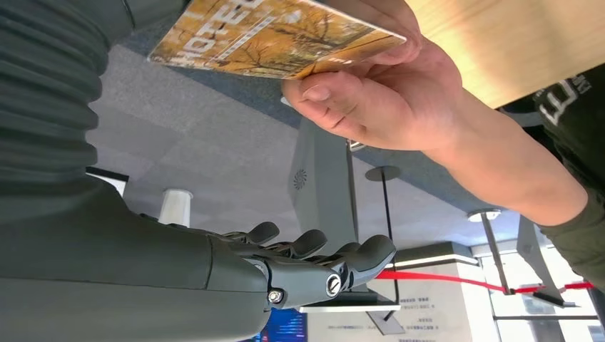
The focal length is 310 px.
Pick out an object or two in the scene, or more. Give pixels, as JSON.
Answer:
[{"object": "orange picture card printed HOTEL", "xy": [271, 36]}]

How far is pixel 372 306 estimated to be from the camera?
3.724 feet

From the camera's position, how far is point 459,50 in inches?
15.61

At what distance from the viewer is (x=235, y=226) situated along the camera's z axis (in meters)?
3.79
